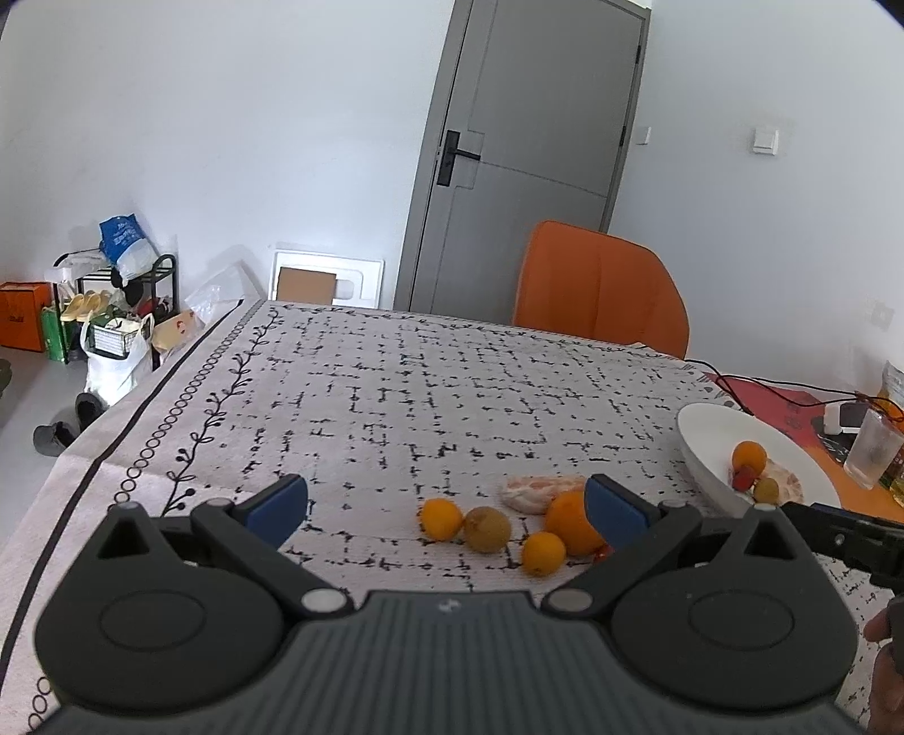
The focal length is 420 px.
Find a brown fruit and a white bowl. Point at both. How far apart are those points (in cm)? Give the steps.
Brown fruit: pixel (487, 529), depth: about 21.9 cm
White bowl: pixel (711, 429), depth: about 37.1 cm
Offset in the image plane: about 25.2 cm
Depth offset = 37.1 - 21.9 = 15.2 cm
Distance = sqrt(offset in the image plane^2 + depth offset^2) = sqrt(25.2^2 + 15.2^2) = 29.4 cm
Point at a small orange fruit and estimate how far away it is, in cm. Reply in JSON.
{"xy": [566, 519], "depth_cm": 22.7}
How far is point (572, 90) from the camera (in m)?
1.418
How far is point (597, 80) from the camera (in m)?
1.400
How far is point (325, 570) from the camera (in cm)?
19.1
